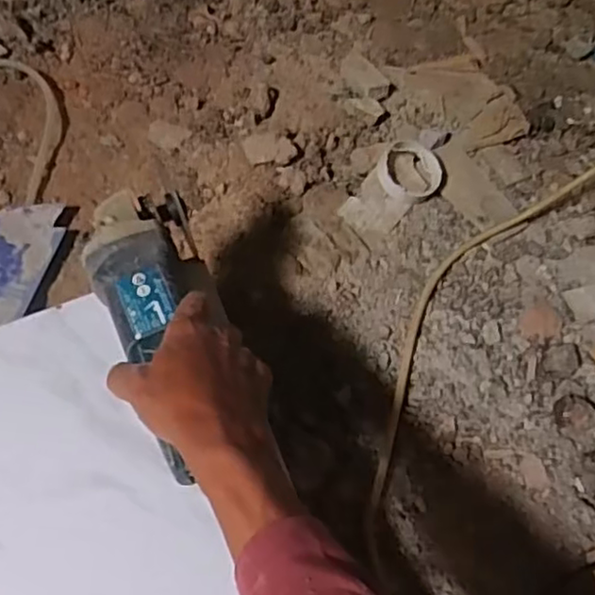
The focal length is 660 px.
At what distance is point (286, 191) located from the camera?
0.787 metres

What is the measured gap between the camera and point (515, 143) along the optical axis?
2.838 feet

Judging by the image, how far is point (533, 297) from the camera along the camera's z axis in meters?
0.734

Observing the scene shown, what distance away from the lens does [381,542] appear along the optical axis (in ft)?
1.903

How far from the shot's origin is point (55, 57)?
909 millimetres

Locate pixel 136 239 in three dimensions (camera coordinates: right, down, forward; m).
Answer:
(-0.128, -0.047, 0.523)

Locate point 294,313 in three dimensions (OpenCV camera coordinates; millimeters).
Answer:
(-3, 17, 690)

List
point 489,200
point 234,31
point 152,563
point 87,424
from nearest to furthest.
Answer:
point 152,563 → point 87,424 → point 489,200 → point 234,31

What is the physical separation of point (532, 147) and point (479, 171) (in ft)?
0.319

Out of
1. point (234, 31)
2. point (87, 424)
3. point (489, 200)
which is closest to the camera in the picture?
point (87, 424)

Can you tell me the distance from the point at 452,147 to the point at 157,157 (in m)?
0.376

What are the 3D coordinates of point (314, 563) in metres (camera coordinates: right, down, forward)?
(0.008, 0.132, 0.328)

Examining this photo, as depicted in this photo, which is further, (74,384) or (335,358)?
(335,358)

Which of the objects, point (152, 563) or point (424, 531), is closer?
point (152, 563)

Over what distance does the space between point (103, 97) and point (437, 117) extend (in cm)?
44.8

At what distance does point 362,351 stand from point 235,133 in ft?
1.117

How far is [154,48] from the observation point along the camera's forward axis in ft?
3.025

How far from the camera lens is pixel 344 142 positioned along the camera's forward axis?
2.773 ft

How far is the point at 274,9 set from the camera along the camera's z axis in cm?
99.7

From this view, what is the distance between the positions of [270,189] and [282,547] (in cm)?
53.3

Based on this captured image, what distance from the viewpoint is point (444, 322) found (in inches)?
27.98

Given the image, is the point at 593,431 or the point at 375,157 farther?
the point at 375,157

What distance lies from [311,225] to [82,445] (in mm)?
348
